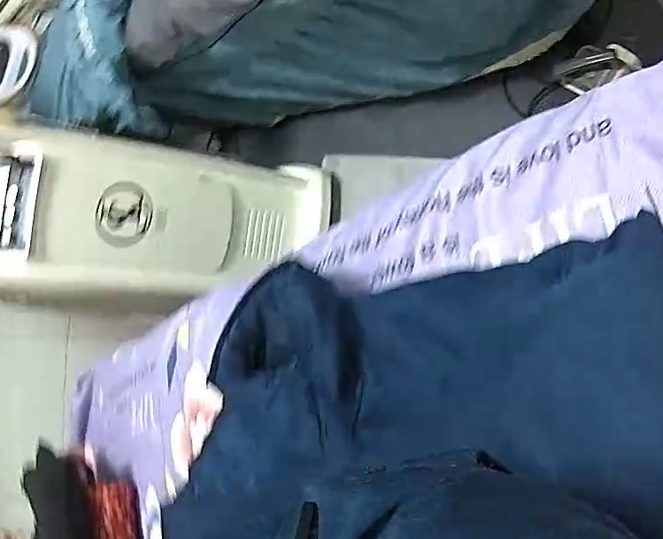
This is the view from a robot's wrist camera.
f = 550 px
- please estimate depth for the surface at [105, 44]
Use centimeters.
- 127 centimeters
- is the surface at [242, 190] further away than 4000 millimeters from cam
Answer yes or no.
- No
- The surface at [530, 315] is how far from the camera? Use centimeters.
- 28 centimeters
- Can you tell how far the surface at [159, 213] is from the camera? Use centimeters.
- 133 centimeters
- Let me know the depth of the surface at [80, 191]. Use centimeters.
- 122 centimeters
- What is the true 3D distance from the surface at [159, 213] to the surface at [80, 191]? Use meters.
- 0.21 meters
